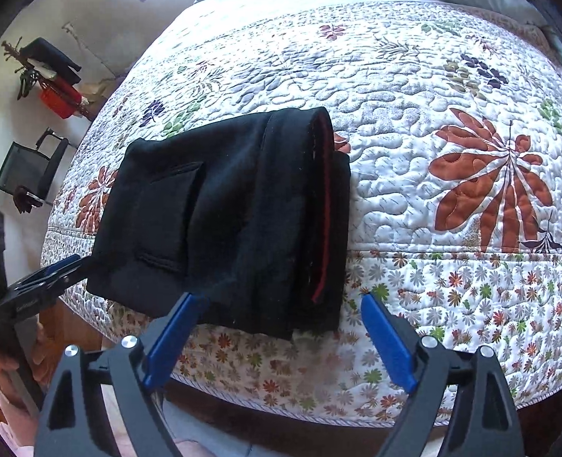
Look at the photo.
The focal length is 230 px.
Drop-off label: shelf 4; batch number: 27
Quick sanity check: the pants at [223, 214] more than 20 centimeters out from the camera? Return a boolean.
False
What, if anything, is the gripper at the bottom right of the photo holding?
It isn't holding anything.
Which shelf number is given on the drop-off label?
The label gives shelf 4.
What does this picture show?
A folded black garment lies on a quilted, floral-patterned bed cover, with dark gripper parts visible along the bottom and left edges.
